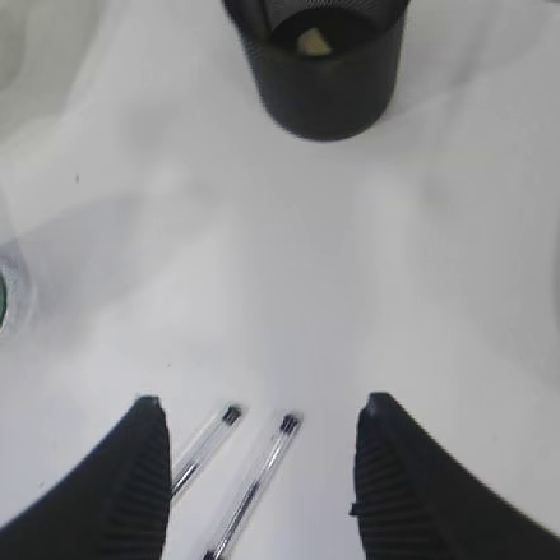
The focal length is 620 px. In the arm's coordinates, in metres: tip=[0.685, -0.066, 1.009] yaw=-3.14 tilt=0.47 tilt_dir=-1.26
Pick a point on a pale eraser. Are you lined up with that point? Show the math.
Pale eraser: pixel (310, 41)
Where the gripper would land: (311, 336)
Gap right in the picture ≈ -0.001 m
Gap up in the picture ≈ 0.166 m
Picture right, in the arm's axes = (cos(yaw), sin(yaw)) = (cos(-3.14), sin(-3.14)) = (-1.000, -0.002)
Picture up, in the arm's axes = (-sin(yaw), cos(yaw)) = (0.002, -1.000)
Move = gap right * picture right + gap up * picture up = -0.001 * (-1.000, -0.002) + 0.166 * (0.002, -1.000) = (0.001, -0.166) m
Goal = tip + move = (0.685, -0.066) + (0.001, -0.166) = (0.686, -0.232) m
Distance to move = sqrt(0.001^2 + (-0.166)^2) = 0.166 m
Lined up (within 0.02 m)? 0.166 >= 0.02, so no
